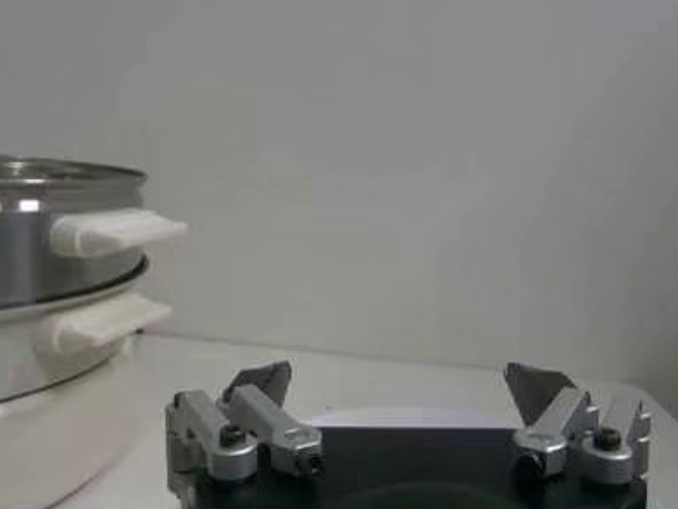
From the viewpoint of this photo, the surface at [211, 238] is 709 mm away.
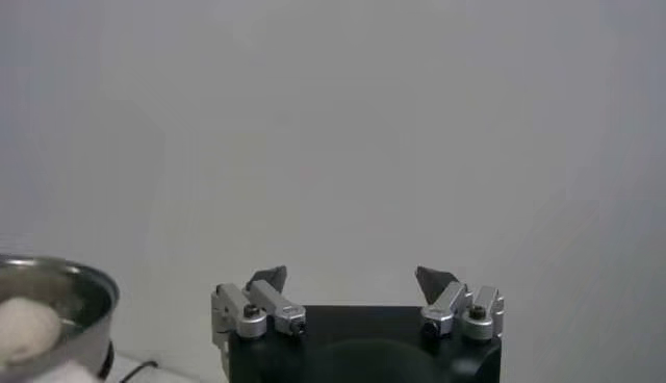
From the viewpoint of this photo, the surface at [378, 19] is 478 mm away.
